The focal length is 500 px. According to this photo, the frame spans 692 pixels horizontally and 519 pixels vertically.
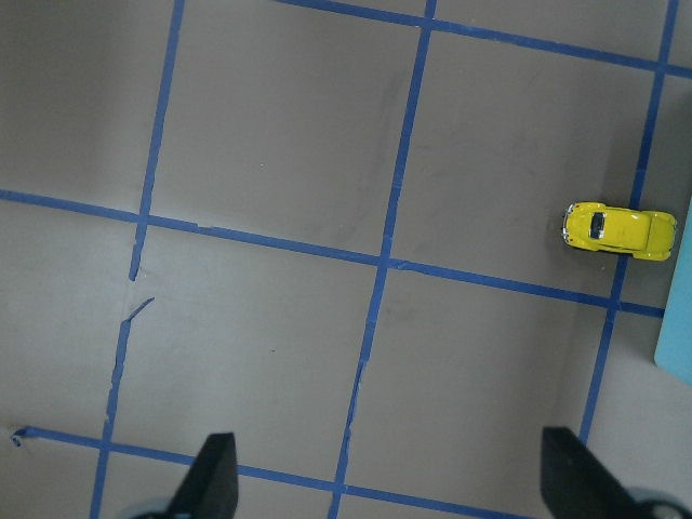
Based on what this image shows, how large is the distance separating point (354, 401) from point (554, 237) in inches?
10.38

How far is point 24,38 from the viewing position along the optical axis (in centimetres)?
49.7

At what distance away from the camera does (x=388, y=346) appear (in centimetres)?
51.5

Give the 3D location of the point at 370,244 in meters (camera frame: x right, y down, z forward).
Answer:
(0.022, -0.015, 0.508)

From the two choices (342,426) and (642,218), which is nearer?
(642,218)

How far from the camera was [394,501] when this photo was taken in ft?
1.72

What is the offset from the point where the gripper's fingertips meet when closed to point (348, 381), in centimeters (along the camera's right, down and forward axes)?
(-1.1, 6.7, 35.7)

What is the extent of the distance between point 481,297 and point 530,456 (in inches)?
6.88

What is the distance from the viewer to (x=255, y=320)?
0.51 m

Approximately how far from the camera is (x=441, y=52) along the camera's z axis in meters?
0.50

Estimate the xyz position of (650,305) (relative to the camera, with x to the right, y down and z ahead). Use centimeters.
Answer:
(30.9, 4.7, 51.3)

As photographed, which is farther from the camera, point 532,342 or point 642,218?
point 532,342

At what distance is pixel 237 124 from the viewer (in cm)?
50.1

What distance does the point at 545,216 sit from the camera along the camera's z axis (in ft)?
1.67

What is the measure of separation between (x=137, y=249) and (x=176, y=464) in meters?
0.23

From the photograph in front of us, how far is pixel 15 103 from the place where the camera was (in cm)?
50.1

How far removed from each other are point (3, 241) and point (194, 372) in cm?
23.4

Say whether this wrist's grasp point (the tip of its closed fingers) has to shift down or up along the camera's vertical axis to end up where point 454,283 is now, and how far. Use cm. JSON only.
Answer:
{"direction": "up", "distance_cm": 3.3}

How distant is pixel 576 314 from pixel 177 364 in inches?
16.20

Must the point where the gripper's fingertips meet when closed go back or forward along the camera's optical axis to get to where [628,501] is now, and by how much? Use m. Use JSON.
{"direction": "back", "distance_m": 0.049}

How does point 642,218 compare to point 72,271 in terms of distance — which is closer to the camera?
point 642,218

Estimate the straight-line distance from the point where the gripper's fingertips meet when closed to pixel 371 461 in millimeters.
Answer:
393

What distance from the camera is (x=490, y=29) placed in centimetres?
49.5

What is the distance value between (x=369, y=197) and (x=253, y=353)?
0.649 feet

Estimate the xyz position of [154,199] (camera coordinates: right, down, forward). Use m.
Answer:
(-0.195, -0.061, 0.506)
